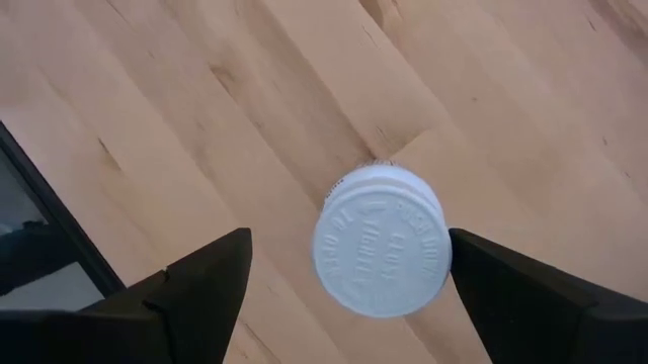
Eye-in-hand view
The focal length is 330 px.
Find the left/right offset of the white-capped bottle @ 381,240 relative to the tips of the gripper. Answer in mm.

right: 7

